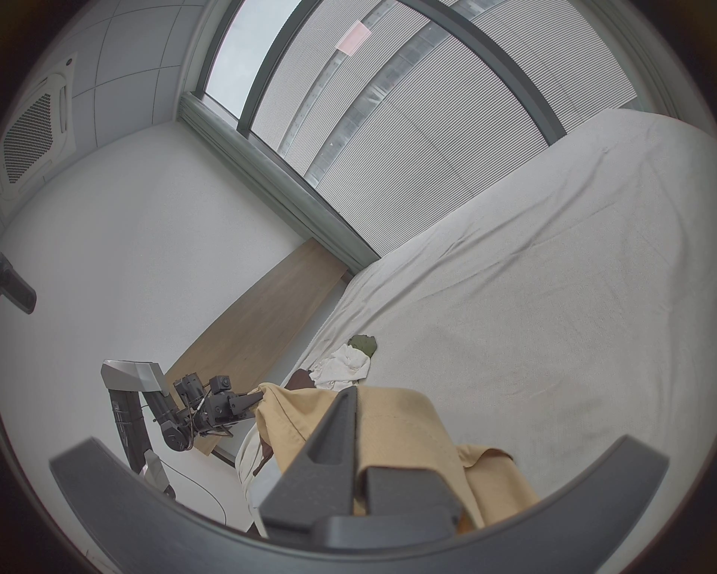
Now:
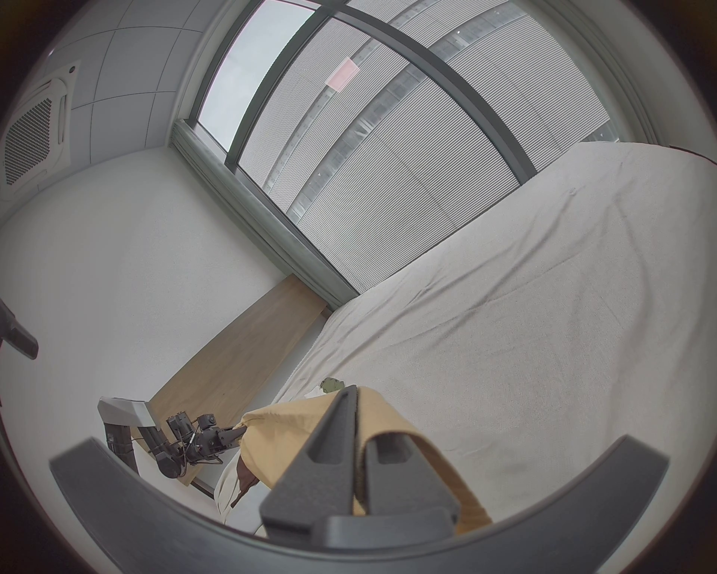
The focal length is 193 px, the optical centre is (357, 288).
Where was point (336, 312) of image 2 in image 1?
[358, 275]
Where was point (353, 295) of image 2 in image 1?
[375, 258]
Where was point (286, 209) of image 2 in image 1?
[302, 175]
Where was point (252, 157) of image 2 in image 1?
[264, 123]
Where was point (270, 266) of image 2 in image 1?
[289, 231]
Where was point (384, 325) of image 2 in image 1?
[415, 279]
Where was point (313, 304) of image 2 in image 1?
[333, 268]
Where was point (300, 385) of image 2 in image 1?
[324, 346]
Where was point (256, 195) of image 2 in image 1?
[272, 159]
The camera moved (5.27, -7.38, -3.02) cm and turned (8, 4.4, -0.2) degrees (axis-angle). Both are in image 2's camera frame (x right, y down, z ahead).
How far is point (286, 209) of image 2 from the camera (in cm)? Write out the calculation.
Match in image 1: (302, 175)
Lens distortion: too large to triangulate
Depth ≈ 143.8 cm
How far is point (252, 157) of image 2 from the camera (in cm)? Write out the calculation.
Match in image 1: (264, 123)
Lens distortion: too large to triangulate
Depth ≈ 128.4 cm
